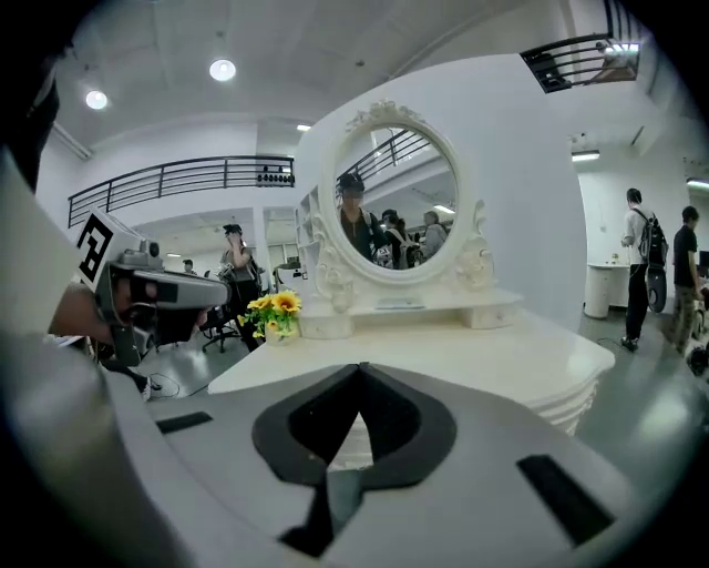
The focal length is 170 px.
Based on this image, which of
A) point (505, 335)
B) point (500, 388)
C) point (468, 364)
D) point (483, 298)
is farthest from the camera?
point (483, 298)

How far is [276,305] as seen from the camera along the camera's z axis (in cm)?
48.7

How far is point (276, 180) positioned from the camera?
3.263 m

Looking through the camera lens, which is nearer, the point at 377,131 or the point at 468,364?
the point at 468,364

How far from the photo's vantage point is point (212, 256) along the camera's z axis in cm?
352.8

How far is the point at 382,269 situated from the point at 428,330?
0.250 m

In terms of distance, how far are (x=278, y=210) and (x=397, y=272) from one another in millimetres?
3759

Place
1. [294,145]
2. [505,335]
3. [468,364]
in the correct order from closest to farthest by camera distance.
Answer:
[468,364], [505,335], [294,145]

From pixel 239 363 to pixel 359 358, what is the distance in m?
0.339

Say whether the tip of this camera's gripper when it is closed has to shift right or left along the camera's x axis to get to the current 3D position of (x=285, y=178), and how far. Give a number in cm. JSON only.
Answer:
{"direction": "left", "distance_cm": 171.8}

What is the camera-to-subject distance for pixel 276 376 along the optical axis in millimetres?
343

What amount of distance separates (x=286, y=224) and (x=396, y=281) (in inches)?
157.51

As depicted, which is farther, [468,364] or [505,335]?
[505,335]

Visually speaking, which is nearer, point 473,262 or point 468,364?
point 468,364

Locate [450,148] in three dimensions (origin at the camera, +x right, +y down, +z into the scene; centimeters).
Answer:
(32.1, -47.7, 46.1)

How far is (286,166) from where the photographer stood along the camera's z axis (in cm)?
334.6

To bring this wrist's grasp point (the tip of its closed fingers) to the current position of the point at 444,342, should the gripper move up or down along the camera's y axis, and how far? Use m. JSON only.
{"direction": "down", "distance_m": 0.110}

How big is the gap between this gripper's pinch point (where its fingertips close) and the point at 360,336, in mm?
423

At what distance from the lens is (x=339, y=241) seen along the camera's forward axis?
1.892 feet

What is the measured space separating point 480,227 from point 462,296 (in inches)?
9.77

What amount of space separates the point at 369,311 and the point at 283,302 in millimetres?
277

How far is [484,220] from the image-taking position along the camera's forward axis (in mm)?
486

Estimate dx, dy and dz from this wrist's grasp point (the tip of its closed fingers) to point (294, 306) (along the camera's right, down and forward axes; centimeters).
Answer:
(-20.2, 2.5, 40.5)

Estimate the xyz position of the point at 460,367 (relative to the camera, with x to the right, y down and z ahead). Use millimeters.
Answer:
(215, 183, 306)

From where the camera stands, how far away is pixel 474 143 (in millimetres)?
489

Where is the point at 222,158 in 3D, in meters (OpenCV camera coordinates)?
(-3.052, -2.752, 2.584)

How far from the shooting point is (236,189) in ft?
9.304
